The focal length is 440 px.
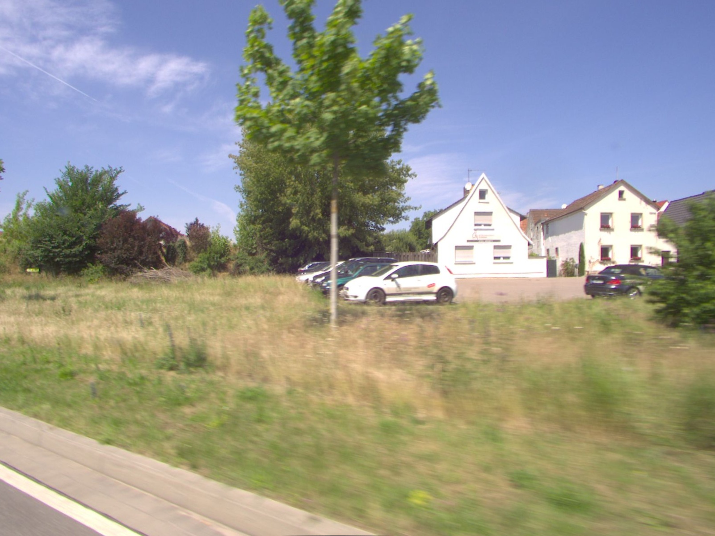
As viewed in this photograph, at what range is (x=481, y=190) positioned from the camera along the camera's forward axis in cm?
3632

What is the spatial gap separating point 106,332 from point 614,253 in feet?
136

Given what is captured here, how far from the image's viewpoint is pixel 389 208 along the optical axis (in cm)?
3091

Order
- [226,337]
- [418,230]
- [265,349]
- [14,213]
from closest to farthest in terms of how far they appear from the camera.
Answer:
[265,349], [226,337], [14,213], [418,230]

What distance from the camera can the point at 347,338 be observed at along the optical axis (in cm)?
602

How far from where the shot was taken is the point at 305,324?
24.5 feet

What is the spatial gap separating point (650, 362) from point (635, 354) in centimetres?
48

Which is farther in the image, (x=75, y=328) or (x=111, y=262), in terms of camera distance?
(x=111, y=262)

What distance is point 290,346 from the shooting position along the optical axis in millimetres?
5804

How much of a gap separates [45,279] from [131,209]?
1128 cm

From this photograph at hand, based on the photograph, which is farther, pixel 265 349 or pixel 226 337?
pixel 226 337

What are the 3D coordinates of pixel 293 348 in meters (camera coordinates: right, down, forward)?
(-0.87, 1.04, 5.85)

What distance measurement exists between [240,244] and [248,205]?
199 inches

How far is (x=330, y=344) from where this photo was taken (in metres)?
5.30

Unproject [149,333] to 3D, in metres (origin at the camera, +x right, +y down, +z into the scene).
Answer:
(-3.49, 1.06, 7.17)

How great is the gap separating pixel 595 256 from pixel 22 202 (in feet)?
152

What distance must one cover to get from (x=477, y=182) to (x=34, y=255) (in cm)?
3389

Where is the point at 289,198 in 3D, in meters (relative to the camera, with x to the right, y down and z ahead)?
(-4.38, -4.28, 28.11)

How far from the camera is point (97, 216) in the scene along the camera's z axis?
3126cm

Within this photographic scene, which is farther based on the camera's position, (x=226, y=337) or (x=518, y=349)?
(x=226, y=337)

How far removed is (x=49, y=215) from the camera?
3082 cm

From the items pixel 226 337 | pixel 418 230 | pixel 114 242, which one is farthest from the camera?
pixel 418 230

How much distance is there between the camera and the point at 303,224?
29500mm
